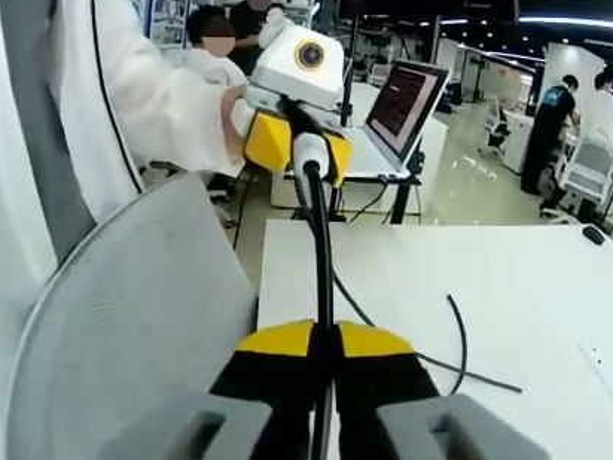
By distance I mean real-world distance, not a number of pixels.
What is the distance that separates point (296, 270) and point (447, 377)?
322mm

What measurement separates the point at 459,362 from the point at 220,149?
17.31 inches

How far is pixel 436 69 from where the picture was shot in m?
0.553

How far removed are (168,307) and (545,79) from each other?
246.32 inches

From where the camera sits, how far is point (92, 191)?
0.248m

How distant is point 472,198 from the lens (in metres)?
2.737

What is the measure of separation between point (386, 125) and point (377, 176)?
8.12 inches

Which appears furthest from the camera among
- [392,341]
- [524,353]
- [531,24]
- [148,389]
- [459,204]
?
[531,24]

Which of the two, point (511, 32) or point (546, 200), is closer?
point (546, 200)

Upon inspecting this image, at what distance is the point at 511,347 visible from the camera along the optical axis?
0.421 metres

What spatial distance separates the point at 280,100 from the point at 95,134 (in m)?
0.186

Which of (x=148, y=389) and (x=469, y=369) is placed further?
(x=469, y=369)

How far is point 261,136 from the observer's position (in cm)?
17.5

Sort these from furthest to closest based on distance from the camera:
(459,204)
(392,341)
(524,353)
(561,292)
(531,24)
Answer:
(531,24)
(459,204)
(561,292)
(524,353)
(392,341)

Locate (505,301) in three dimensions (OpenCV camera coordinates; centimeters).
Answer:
(38.3, 15.5, 51.8)

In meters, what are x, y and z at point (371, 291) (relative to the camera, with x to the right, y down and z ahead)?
(0.113, 0.110, 0.542)

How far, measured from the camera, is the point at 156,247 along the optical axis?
0.303m

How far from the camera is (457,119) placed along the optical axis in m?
4.684

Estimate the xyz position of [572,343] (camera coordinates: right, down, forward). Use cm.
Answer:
(48.5, 24.1, 40.3)

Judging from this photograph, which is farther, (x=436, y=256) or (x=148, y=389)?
(x=436, y=256)

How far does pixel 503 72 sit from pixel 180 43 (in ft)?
17.014

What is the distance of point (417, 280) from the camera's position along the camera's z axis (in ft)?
1.872

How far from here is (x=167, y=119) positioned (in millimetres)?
306
